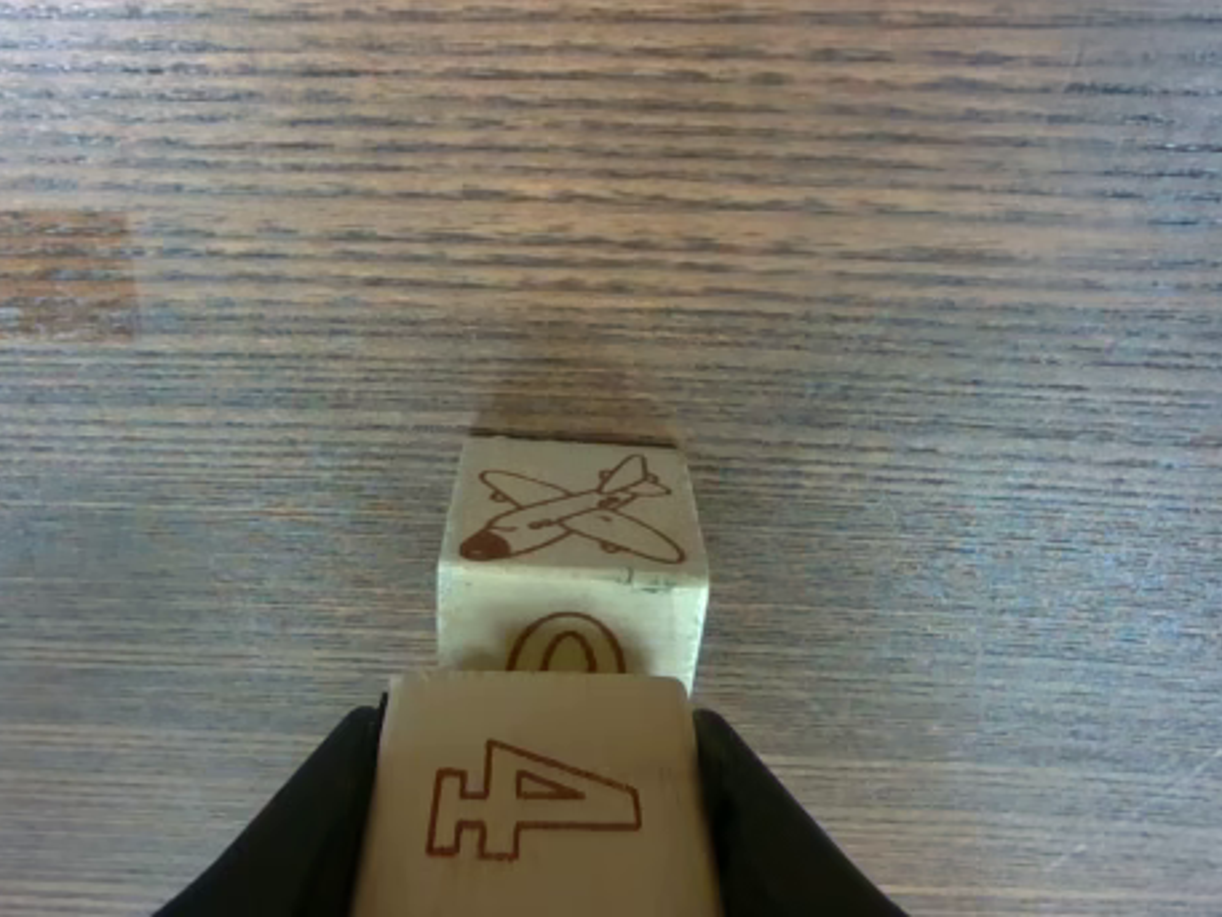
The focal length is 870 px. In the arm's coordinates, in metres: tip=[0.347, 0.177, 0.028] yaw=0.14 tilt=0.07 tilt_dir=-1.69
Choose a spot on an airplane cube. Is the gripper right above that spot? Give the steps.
Airplane cube: at (570, 522)
Where the gripper would land: (539, 701)
Error right in the picture ≈ 0.004 m
Error up in the picture ≈ 0.018 m
Picture right, in the arm's axes = (cos(yaw), sin(yaw)) = (cos(0.14), sin(0.14)) = (0.990, 0.140)
Picture up, in the arm's axes = (-sin(yaw), cos(yaw)) = (-0.140, 0.990)
Move = error right × picture right + error up × picture up = 0.004 × (0.990, 0.140) + 0.018 × (-0.140, 0.990) = (0.001, 0.018) m
Target = tip + move = (0.347, 0.177) + (0.001, 0.018) = (0.348, 0.195) m
Distance to move = √(0.001² + 0.018²) = 0.018 m
Lined up (within 0.02 m)? 0.018 < 0.02, so yes
